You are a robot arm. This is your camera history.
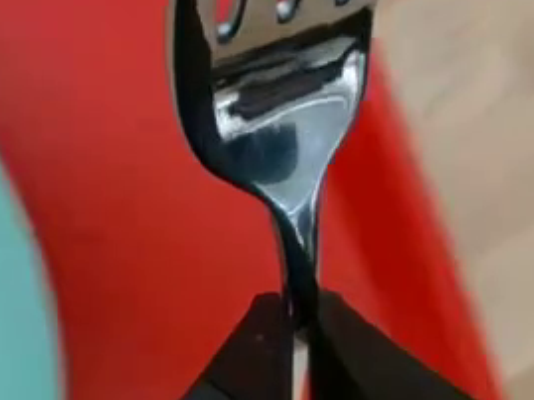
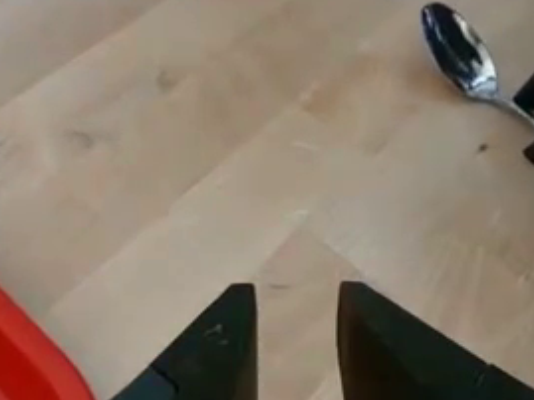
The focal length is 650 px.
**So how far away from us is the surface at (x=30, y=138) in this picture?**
about 11.3 inches

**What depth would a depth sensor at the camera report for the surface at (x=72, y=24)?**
about 12.9 inches

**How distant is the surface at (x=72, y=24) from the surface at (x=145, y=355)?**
about 7.2 inches

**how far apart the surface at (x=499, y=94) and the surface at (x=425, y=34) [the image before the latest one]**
about 1.4 inches

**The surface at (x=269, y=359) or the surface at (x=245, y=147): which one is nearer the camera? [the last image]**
the surface at (x=269, y=359)

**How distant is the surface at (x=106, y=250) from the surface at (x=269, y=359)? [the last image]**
about 3.1 inches

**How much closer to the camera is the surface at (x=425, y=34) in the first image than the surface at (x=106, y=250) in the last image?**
1.5 inches

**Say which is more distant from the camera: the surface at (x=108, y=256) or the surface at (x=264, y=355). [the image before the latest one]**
the surface at (x=108, y=256)

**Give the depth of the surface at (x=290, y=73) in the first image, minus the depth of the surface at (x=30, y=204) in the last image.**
-6.9 inches

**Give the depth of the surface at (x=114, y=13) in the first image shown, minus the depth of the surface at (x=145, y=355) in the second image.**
-1.9 inches

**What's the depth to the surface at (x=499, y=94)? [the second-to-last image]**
about 9.1 inches

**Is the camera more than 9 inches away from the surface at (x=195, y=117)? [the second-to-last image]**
nope

